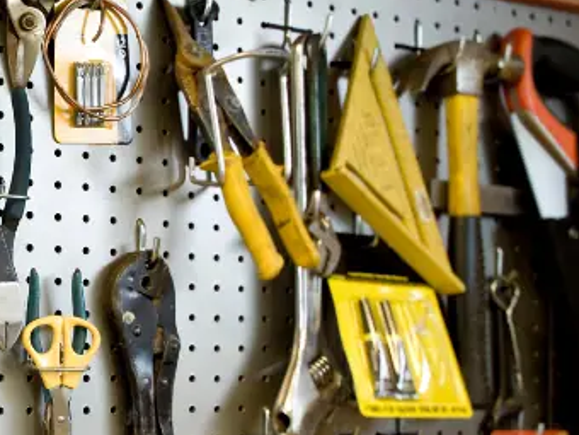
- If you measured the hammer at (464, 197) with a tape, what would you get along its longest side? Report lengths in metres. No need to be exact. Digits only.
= 0.3
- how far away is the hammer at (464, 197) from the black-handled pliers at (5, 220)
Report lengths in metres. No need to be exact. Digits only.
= 0.4
